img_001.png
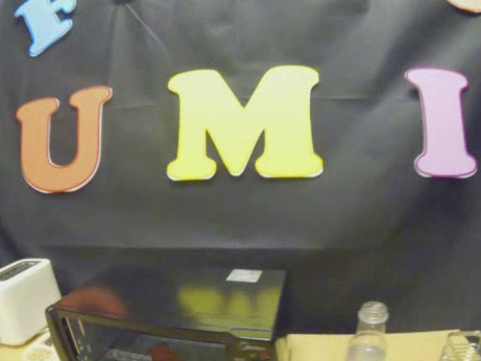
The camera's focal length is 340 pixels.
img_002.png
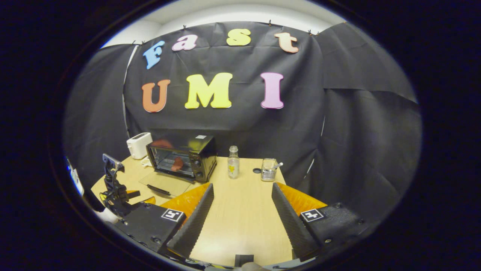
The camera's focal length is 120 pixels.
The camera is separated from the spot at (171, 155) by 68 centimetres.
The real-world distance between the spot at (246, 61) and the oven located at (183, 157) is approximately 88 centimetres.
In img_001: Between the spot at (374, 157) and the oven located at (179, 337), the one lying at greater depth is the spot at (374, 157).
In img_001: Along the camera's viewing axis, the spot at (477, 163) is 65 centimetres out.
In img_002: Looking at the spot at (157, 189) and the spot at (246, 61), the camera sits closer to the spot at (157, 189).
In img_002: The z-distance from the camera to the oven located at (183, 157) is 66 centimetres.
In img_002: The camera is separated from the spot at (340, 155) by 56 centimetres.
